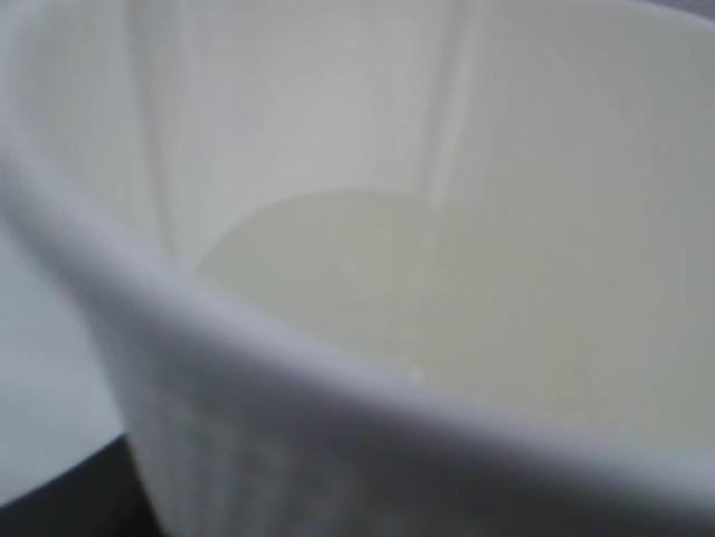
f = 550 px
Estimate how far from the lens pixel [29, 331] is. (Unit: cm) Depth: 25.3 cm.
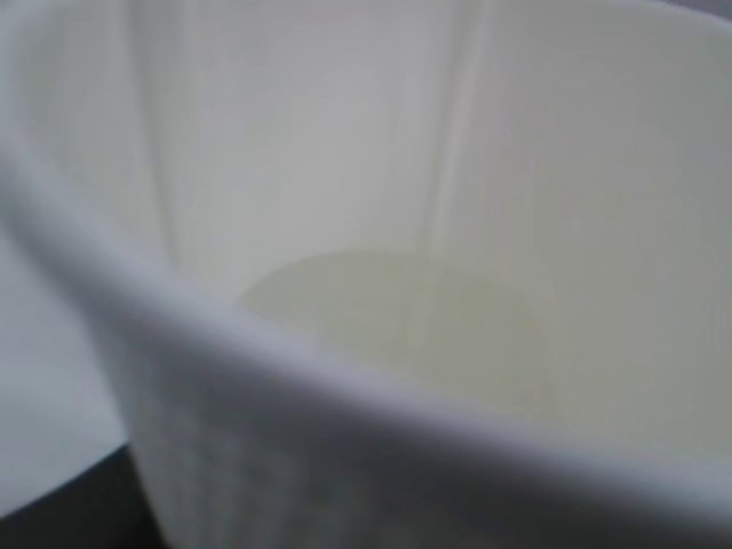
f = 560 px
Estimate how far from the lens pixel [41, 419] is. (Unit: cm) Depth: 22.0 cm.
